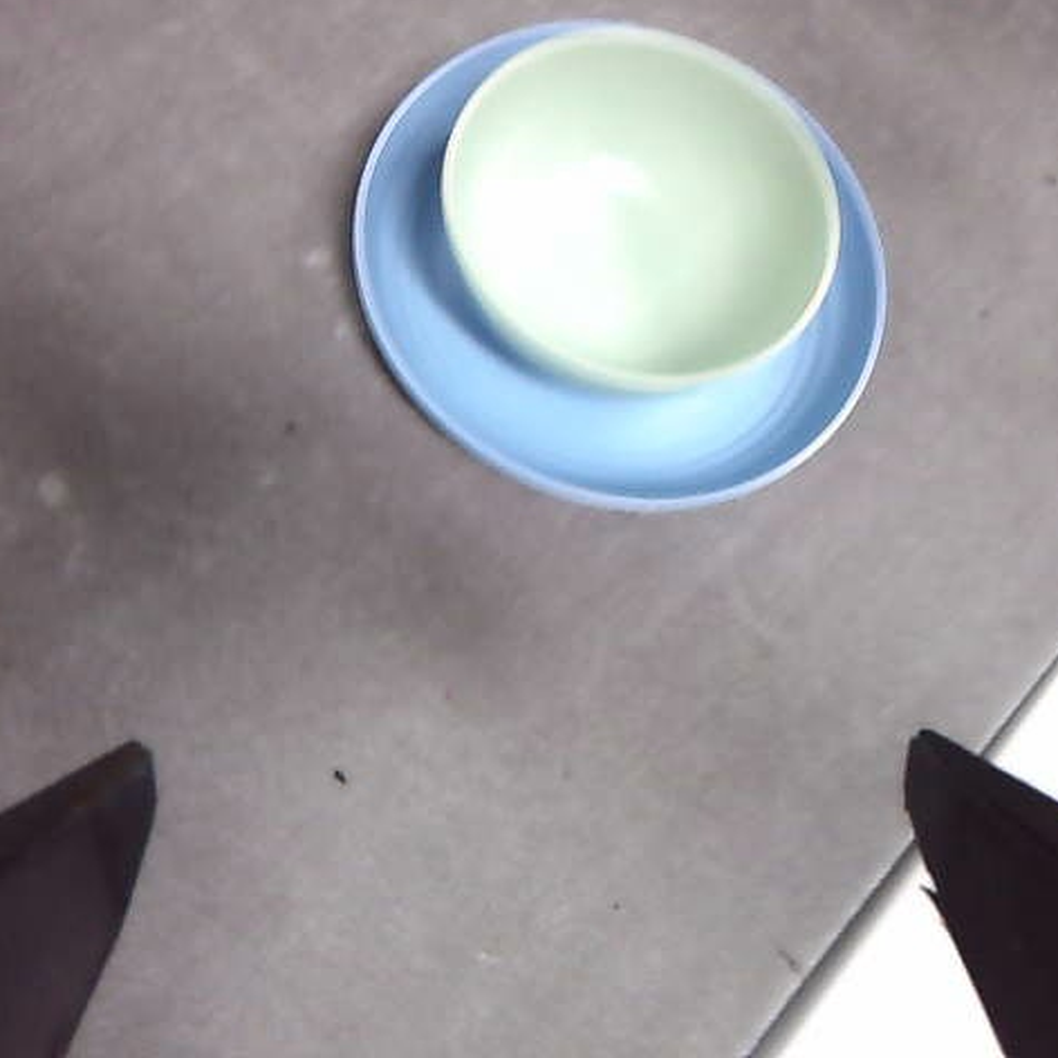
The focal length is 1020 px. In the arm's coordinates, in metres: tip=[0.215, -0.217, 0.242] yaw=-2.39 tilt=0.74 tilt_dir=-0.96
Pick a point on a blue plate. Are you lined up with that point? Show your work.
Blue plate: at (709, 442)
Where the gripper would land, going straight down: (456, 863)
Offset right in the picture ≈ 0.091 m
Offset up in the picture ≈ 0.147 m
Picture right, in the arm's axes = (cos(yaw), sin(yaw)) = (cos(-2.39), sin(-2.39)) = (-0.731, -0.683)
Picture up, in the arm's axes = (-sin(yaw), cos(yaw)) = (0.683, -0.731)
Move = offset right · picture right + offset up · picture up = 0.091 · (-0.731, -0.683) + 0.147 · (0.683, -0.731) = (0.034, -0.170) m
New position = tip + move = (0.215, -0.217) + (0.034, -0.170) = (0.249, -0.387) m
Length of the move = √(0.034² + (-0.170)²) = 0.173 m
Lined up (within 0.02 m)? 0.173 ≥ 0.02, so no
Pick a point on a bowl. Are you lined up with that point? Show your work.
Bowl: at (644, 227)
Where the gripper would land, going straight down: (456, 863)
Offset right in the picture ≈ 0.068 m
Offset up in the picture ≈ 0.237 m
Picture right, in the arm's axes = (cos(yaw), sin(yaw)) = (cos(-2.39), sin(-2.39)) = (-0.731, -0.683)
Picture up, in the arm's axes = (-sin(yaw), cos(yaw)) = (0.683, -0.731)
Move = offset right · picture right + offset up · picture up = 0.068 · (-0.731, -0.683) + 0.237 · (0.683, -0.731) = (0.112, -0.220) m
New position = tip + move = (0.215, -0.217) + (0.112, -0.220) = (0.327, -0.437) m
Length of the move = √(0.112² + (-0.220)²) = 0.247 m
Lined up (within 0.02 m)? 0.247 ≥ 0.02, so no
